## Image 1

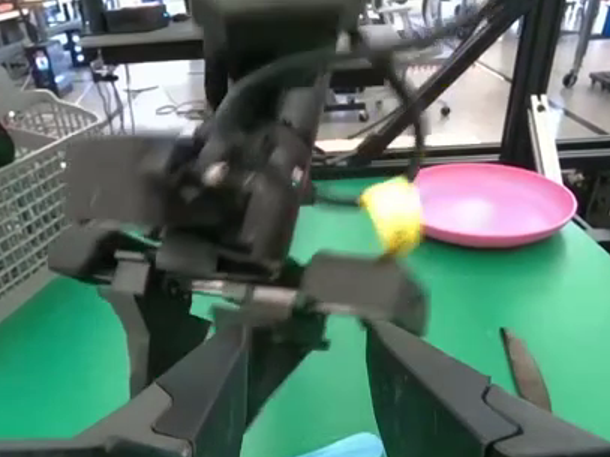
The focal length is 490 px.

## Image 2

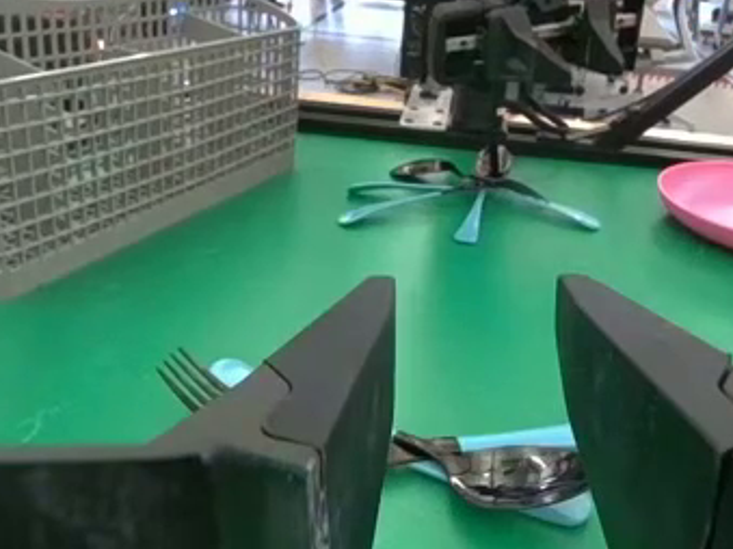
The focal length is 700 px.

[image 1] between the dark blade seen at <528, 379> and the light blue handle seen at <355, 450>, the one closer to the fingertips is the light blue handle.
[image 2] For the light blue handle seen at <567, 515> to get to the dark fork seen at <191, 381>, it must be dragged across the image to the left.
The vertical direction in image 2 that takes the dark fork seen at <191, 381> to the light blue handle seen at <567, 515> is down.
